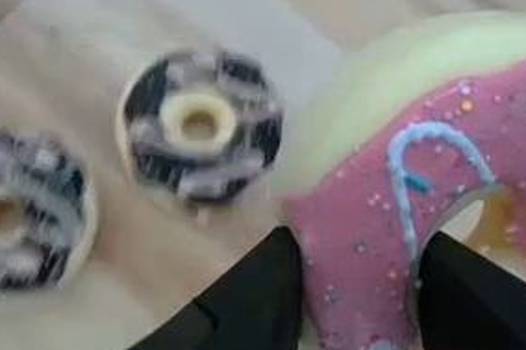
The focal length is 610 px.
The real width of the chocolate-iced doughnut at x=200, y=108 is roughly 8 centimeters.
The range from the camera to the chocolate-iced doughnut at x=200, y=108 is 29 centimeters.
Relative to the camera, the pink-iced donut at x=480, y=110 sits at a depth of 9 centimeters.
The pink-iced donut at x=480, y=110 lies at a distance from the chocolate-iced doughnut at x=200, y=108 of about 21 centimeters.
